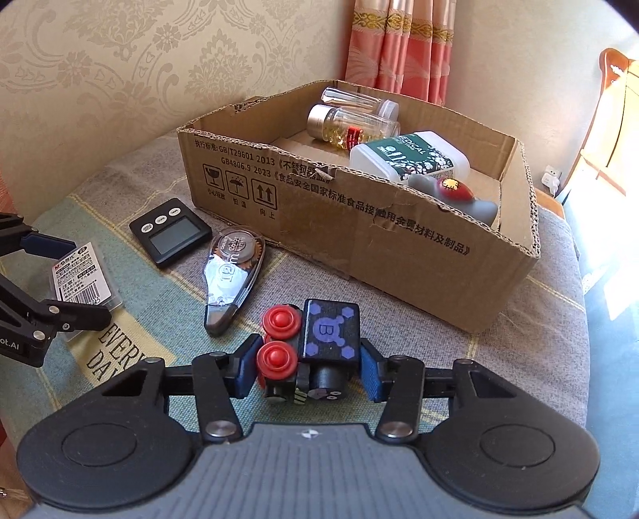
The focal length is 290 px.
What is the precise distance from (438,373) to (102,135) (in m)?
0.43

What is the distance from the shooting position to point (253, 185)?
0.19 meters

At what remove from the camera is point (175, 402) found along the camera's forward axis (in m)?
0.14

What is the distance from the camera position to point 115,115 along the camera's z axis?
29.1cm

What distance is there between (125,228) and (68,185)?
16.4cm

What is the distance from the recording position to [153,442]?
0.150 ft

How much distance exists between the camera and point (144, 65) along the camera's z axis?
28.4 cm

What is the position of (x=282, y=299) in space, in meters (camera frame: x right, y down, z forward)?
(-0.017, 0.017, 0.189)

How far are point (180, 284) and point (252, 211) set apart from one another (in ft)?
0.24

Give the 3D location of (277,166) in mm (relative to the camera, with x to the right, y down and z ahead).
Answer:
(-19, -63, 167)

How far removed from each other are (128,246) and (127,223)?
3.6 cm

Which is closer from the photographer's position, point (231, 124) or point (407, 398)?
point (407, 398)

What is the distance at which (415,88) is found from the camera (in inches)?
31.89

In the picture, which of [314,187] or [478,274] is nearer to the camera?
[478,274]

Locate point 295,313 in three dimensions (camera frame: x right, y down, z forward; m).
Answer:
(-0.006, 0.018, 0.136)

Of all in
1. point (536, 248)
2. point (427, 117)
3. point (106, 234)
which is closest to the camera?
point (536, 248)

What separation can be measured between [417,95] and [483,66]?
468 millimetres

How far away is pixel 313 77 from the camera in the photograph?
0.65 meters

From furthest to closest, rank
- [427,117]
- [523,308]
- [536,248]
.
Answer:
[427,117] > [523,308] > [536,248]

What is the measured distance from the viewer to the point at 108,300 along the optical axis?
17.6 cm

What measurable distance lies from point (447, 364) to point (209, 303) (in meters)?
0.15

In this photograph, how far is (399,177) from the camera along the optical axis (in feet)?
0.63
